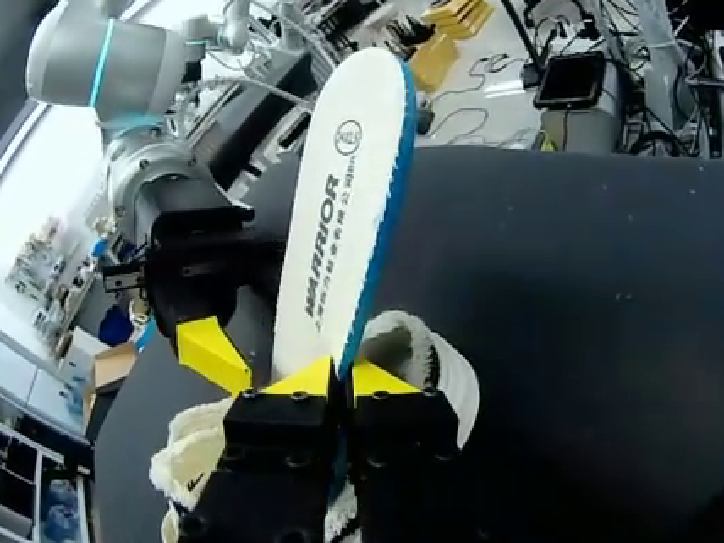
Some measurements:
[request] Looking at this photo, is pixel (567, 422) or pixel (124, 398) farther from where the picture was taken? Use a full sentence.
[reply] Of pixel (567, 422) and pixel (124, 398), the camera is farther from pixel (124, 398).
[request] Can you tell me whether pixel (63, 82) or pixel (454, 93) is closer to the camera? Use a full sentence.
[reply] Between pixel (454, 93) and pixel (63, 82), the nearer to the camera turns out to be pixel (63, 82).
[request] Tell me how far into the scene pixel (151, 16) sits, measured from the camera. Use cm. Round it. Tell me briefly.
[reply] Pixel (151, 16) is at a depth of 302 cm.
[request] Less than 8.5 cm from the camera: is that where pixel (606, 195) is? (yes/no)
[reply] no
[request] What's the as-the-crow-flies distance from pixel (606, 195) to pixel (124, 398), in cm? Round it. Tell me briefly.
[reply] The Euclidean distance from pixel (606, 195) to pixel (124, 398) measures 70 cm.
[request] distance between pixel (63, 82) and pixel (151, 16), in cm? Round it. Use a full sentence.
[reply] Pixel (151, 16) lies at a distance from pixel (63, 82) of about 472 cm.
[request] How far is pixel (454, 93) to pixel (410, 112), in cm? Round it. Tell me briefly.
[reply] The Euclidean distance from pixel (454, 93) to pixel (410, 112) measures 204 cm.
[request] Say the depth of pixel (410, 112). Use cm. Round it. Tell me briefly.
[reply] The camera's distance to pixel (410, 112) comes out to 8 cm.
